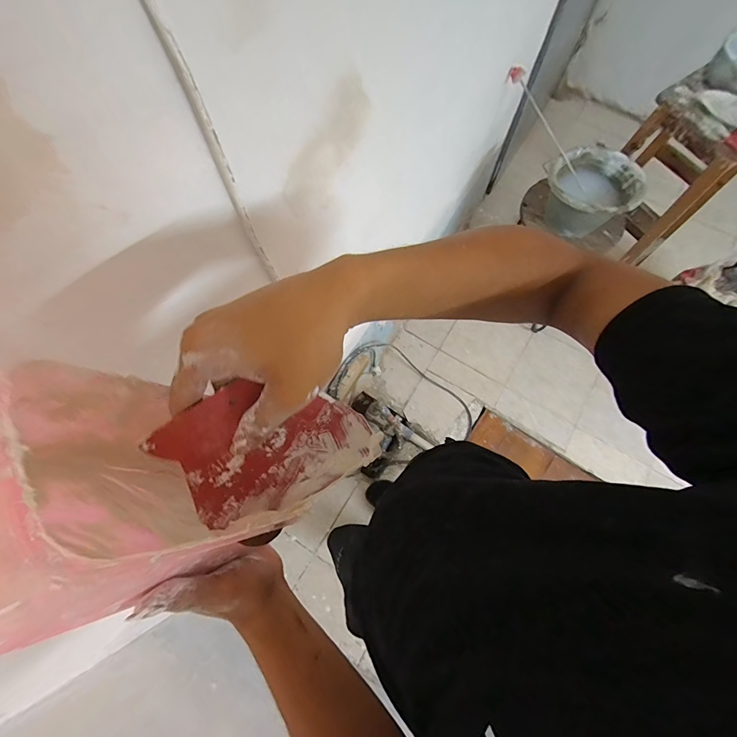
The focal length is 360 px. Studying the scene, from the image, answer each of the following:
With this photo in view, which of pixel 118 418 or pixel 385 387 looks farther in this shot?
pixel 385 387

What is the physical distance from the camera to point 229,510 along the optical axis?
23.8 centimetres

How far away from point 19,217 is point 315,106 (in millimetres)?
287

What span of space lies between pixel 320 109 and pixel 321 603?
4.208 feet

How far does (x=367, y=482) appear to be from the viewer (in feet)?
4.18

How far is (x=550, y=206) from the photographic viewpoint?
3.292 ft

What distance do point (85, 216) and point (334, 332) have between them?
7.36 inches

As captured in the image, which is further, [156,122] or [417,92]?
[417,92]

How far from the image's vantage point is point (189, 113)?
0.26m

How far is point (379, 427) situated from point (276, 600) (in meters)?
1.06

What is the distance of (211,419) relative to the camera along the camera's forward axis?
0.21 meters

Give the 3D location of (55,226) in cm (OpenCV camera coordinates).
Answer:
(-19.1, -8.7, 22.1)

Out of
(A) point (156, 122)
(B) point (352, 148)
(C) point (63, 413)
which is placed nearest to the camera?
(C) point (63, 413)

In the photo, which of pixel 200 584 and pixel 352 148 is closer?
pixel 200 584

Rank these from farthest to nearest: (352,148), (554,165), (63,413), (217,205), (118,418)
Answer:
(554,165) > (352,148) > (217,205) > (118,418) > (63,413)

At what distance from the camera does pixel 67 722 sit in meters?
0.52

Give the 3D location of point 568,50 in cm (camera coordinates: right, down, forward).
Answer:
(86.7, -138.2, 156.8)

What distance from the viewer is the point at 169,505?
260 millimetres

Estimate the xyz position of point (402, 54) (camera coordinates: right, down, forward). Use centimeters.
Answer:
(12.6, -117.8, 135.5)

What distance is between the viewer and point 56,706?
52.4 cm

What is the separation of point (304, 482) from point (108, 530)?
4.61 inches

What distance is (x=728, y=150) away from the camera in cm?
88.1

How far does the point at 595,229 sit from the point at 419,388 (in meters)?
0.73
